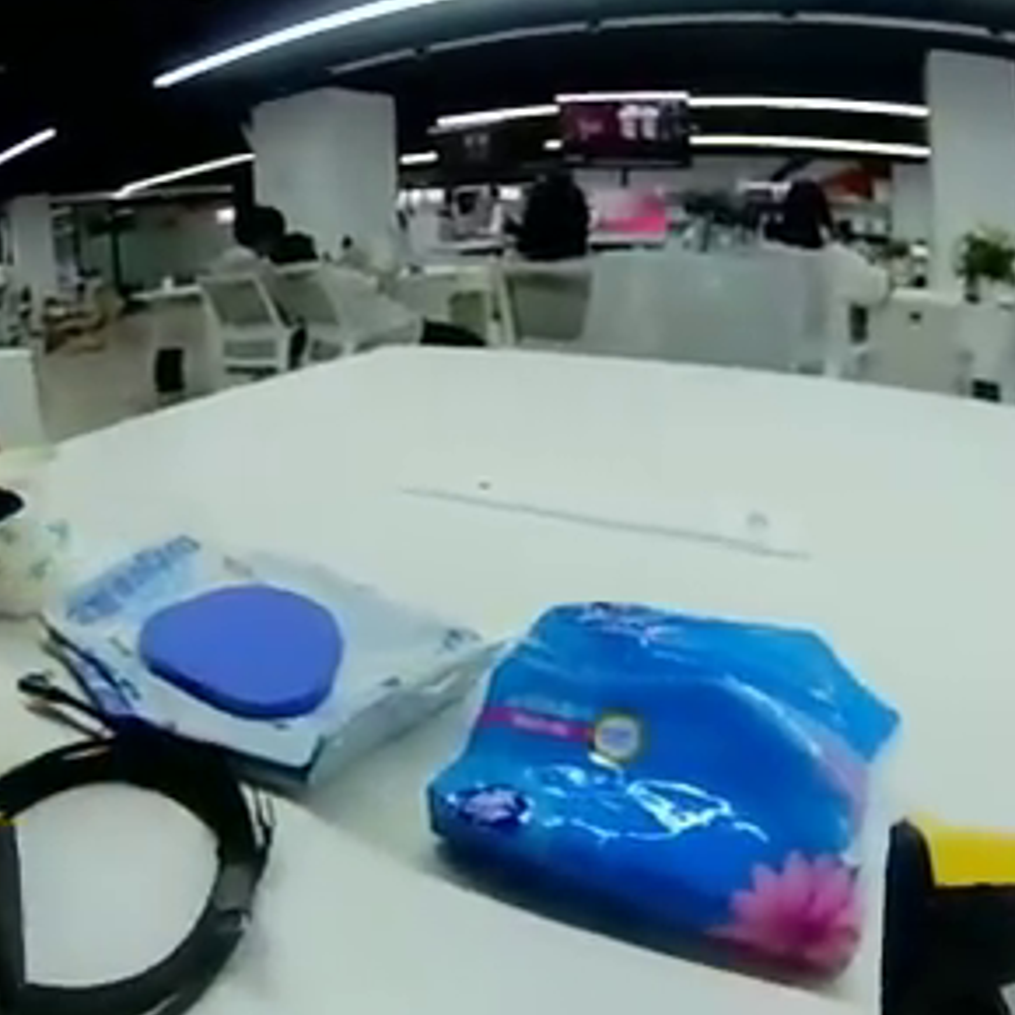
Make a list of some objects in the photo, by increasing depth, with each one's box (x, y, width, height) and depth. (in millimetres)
blue plastic package: [427, 602, 473, 371]; 196 mm
blue and white packet: [46, 532, 451, 252]; 304 mm
blue oval object: [140, 584, 203, 137]; 315 mm
white chair: [500, 259, 92, 87]; 2324 mm
white chair: [858, 301, 112, 95]; 2504 mm
white chair: [270, 262, 154, 102]; 3272 mm
white chair: [200, 266, 90, 112]; 3630 mm

